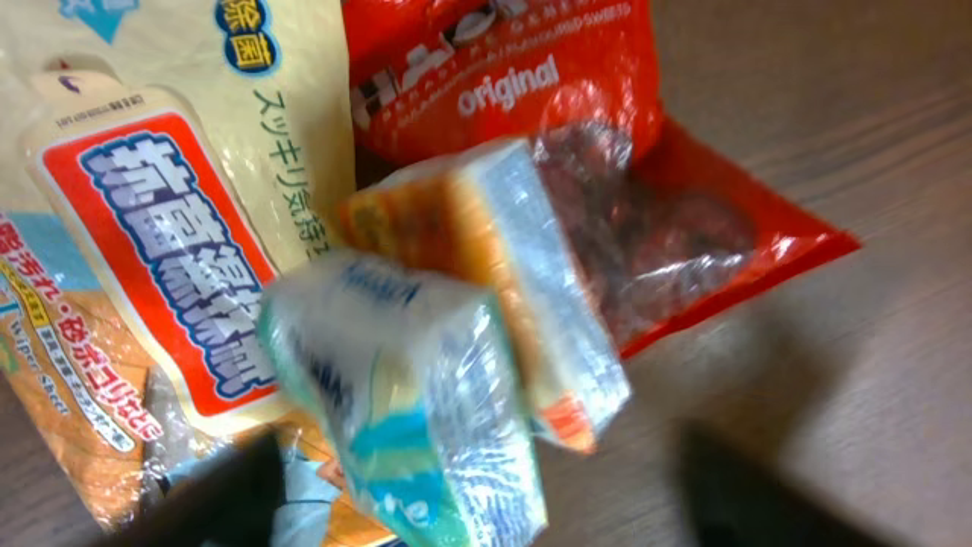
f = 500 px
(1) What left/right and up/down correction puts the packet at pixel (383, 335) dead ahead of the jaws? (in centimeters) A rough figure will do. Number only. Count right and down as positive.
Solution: -2, -2
